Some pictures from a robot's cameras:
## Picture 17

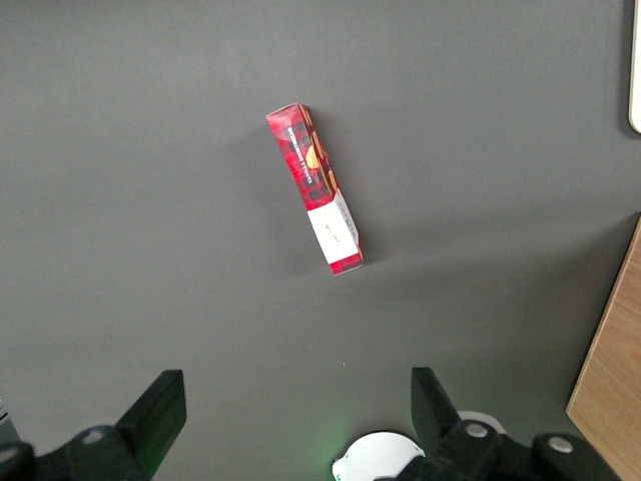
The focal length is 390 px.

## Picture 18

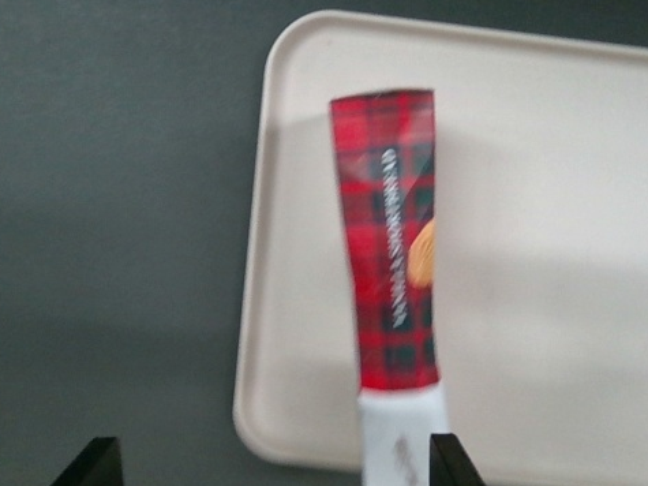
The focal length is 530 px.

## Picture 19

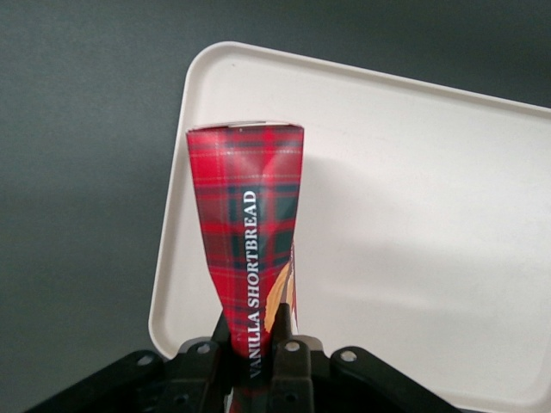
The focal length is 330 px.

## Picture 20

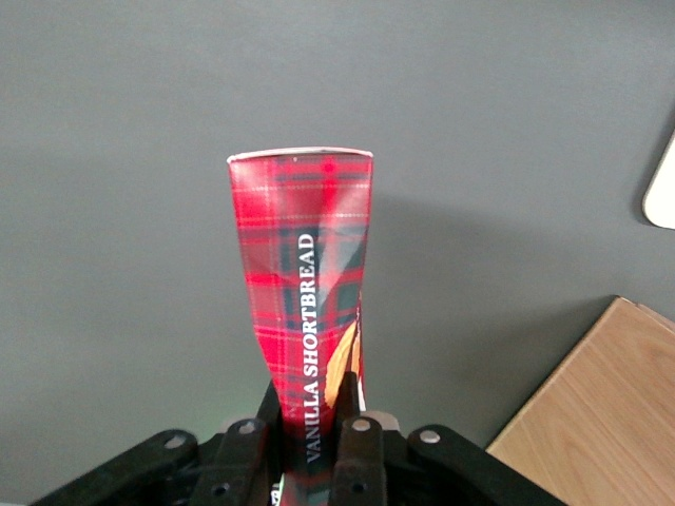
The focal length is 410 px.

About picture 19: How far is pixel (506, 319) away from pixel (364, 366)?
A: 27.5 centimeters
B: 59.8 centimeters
A
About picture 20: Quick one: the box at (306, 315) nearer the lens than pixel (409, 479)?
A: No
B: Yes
A
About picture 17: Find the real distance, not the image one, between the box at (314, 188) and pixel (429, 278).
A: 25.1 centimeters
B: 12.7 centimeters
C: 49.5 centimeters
A
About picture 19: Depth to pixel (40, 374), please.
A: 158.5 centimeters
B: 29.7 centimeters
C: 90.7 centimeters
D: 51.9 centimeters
B
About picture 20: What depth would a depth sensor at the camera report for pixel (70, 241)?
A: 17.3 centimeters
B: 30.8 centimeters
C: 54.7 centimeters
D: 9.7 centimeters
C
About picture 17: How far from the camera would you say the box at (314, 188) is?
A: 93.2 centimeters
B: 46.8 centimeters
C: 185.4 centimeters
B
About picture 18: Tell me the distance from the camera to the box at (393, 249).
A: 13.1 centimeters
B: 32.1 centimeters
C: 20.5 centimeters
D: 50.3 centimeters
C
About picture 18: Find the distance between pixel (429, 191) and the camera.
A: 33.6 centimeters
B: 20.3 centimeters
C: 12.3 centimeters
B
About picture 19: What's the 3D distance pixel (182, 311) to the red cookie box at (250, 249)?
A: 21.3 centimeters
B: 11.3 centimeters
A
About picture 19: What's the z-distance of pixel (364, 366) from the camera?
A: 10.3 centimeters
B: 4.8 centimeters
A
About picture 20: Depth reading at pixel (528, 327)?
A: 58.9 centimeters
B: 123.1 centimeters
A
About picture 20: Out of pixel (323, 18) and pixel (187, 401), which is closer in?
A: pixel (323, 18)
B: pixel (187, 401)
A
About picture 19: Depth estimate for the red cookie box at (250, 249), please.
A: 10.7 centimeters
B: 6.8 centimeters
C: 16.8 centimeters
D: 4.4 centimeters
A
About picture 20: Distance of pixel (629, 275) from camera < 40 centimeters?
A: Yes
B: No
B
